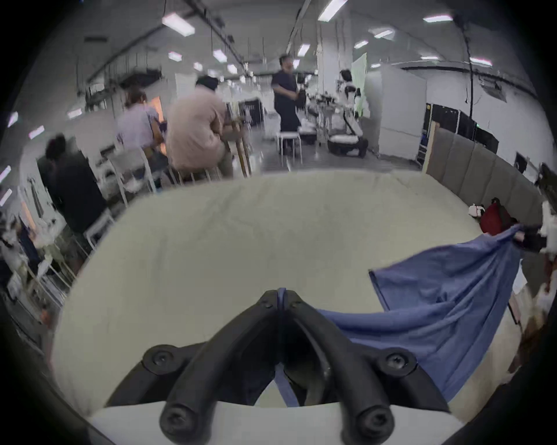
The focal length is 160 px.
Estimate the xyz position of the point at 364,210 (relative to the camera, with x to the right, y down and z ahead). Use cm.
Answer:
(29.1, -4.2, 51.7)

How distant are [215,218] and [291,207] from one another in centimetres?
26.4

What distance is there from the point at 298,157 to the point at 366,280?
252.7 centimetres

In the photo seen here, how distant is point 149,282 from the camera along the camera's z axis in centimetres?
33.9

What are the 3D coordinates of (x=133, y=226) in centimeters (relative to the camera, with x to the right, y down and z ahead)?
(-64.0, 1.6, 54.5)

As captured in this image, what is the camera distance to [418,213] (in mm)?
488

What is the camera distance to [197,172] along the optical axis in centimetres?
110.1

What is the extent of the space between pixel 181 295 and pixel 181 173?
3.459 feet

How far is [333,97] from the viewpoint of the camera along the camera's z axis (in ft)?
6.333

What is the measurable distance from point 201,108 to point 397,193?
1244 millimetres

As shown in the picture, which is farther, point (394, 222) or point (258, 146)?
point (258, 146)

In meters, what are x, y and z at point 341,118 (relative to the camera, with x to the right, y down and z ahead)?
(1.184, -1.996, 2.613)

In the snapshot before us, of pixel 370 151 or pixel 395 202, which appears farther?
pixel 370 151

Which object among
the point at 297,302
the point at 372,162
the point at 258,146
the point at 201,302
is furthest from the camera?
the point at 258,146

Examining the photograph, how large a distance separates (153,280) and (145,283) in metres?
0.033

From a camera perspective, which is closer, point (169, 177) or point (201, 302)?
point (201, 302)

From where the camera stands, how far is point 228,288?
0.333m

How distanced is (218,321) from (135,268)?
0.345 meters

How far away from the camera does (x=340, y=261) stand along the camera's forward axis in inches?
14.46

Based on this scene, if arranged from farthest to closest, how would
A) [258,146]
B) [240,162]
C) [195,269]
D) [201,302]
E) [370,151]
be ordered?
[258,146]
[370,151]
[240,162]
[195,269]
[201,302]

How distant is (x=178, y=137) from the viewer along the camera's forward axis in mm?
861

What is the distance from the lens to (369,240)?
41.2cm

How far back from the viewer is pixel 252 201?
23.49 inches
